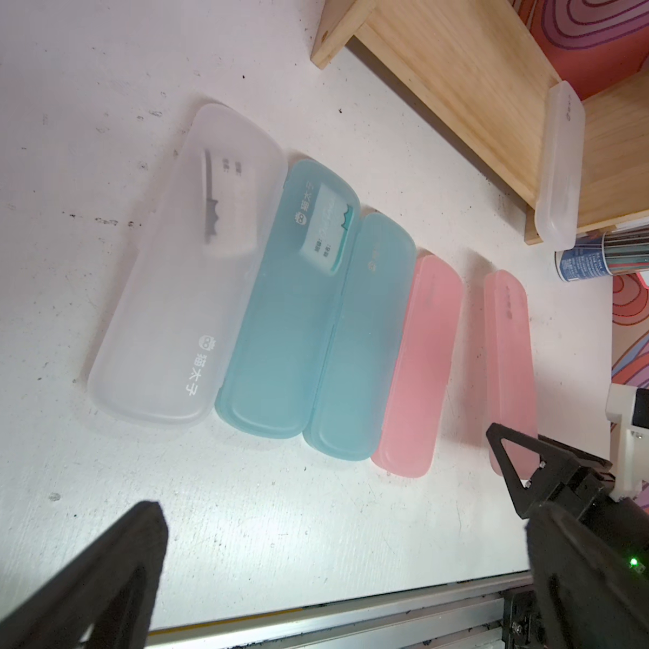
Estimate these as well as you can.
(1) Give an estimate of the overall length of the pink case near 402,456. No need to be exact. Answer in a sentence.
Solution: From one end to the other, the pink case near 402,456 is roughly 22 centimetres.
